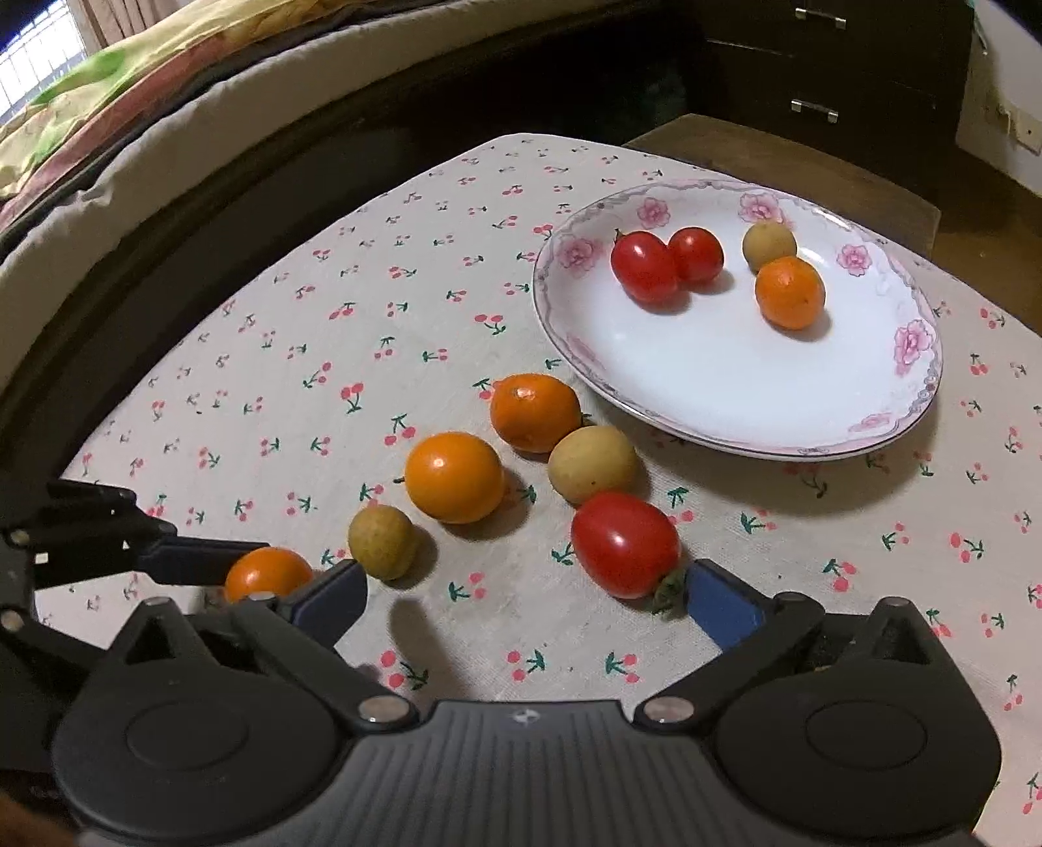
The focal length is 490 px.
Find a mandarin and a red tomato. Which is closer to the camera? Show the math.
Mandarin: pixel (790, 289), depth ≈ 18.1 cm
Red tomato: pixel (627, 545), depth ≈ 14.1 cm
Depths: 14.1 < 18.1
Answer: red tomato
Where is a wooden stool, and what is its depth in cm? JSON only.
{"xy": [757, 157], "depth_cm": 33.2}
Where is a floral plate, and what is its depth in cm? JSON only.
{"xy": [703, 369], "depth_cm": 19.5}
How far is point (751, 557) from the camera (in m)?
0.15
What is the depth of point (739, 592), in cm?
10.1
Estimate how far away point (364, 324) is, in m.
0.25
